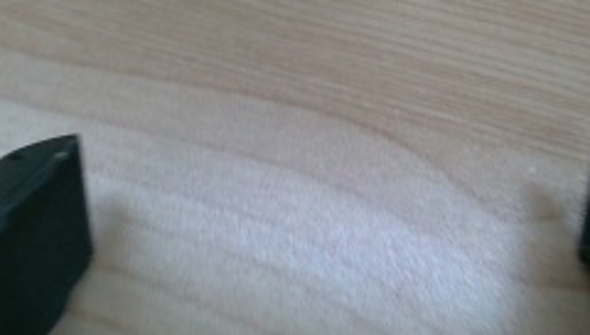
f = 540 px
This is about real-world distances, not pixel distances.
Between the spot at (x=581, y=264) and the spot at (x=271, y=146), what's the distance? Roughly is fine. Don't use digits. Six centimetres.
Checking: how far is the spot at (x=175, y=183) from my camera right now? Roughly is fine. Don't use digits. Eleven centimetres.
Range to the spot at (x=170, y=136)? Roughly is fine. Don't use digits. Eleven centimetres.
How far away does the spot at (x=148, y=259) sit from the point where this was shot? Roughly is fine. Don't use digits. Ten centimetres.
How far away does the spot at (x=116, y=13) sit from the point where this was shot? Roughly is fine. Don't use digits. Twelve centimetres.
